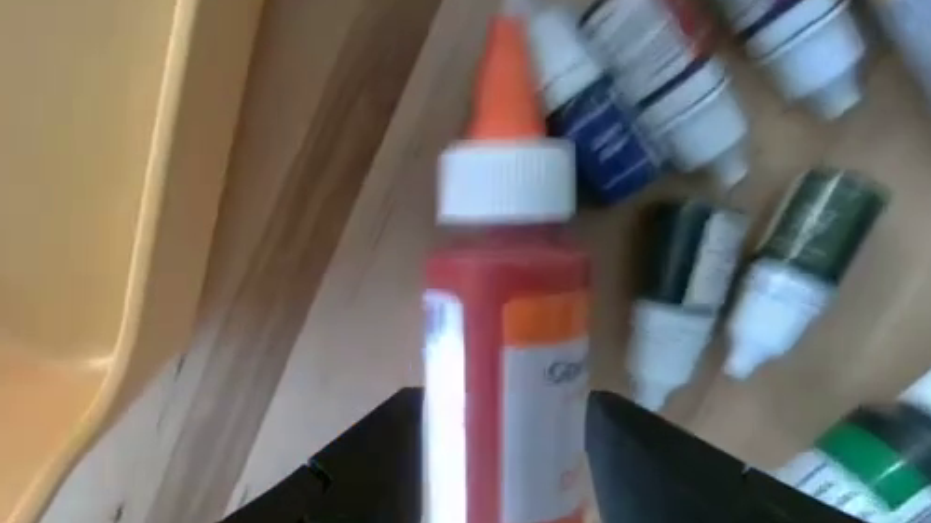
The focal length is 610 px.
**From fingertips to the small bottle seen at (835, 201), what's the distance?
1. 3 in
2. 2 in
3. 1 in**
1

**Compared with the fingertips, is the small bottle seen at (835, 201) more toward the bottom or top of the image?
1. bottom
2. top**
2

